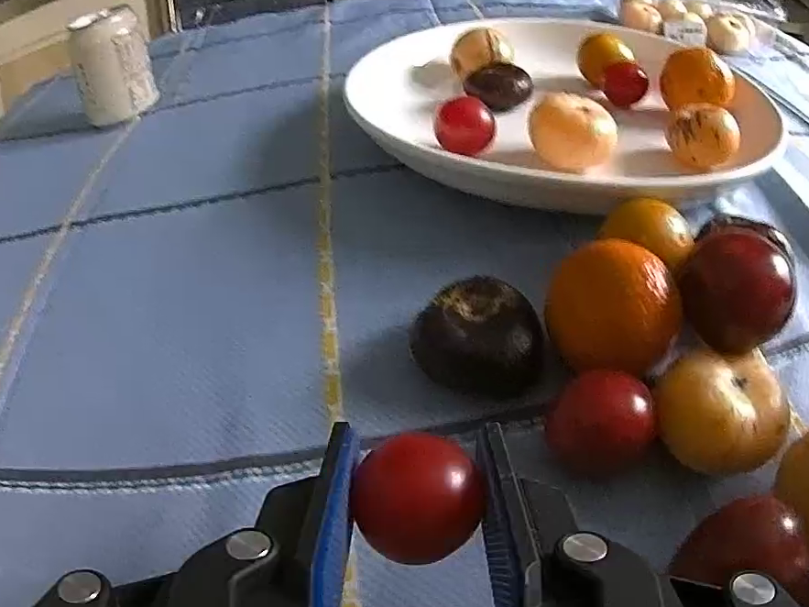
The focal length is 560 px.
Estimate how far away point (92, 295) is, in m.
0.237
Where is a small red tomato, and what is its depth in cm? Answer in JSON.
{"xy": [418, 496], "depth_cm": 10.1}
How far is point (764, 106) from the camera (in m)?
0.281
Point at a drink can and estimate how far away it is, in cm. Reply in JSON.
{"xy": [111, 64], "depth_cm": 36.0}
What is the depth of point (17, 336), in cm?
21.8
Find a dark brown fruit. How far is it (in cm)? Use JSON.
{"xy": [477, 336], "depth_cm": 18.0}
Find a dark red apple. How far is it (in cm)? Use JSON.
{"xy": [737, 290], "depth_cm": 15.0}
